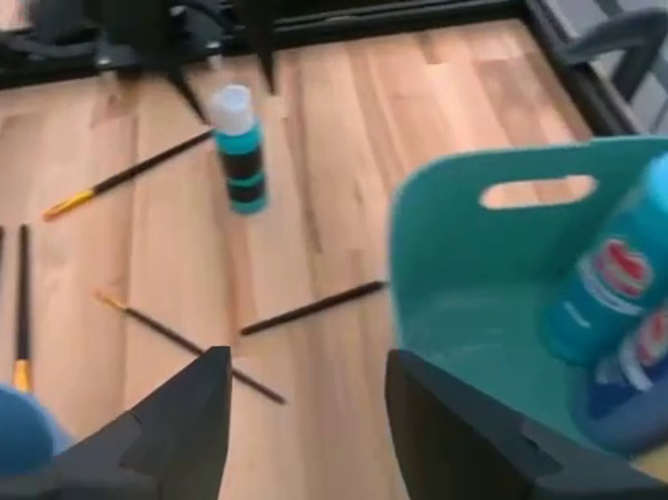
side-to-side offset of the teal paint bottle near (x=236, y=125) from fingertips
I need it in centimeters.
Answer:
left 3.2
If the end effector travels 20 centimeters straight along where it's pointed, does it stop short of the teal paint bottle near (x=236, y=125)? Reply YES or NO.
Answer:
YES
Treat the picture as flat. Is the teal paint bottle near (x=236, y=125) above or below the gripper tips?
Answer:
above
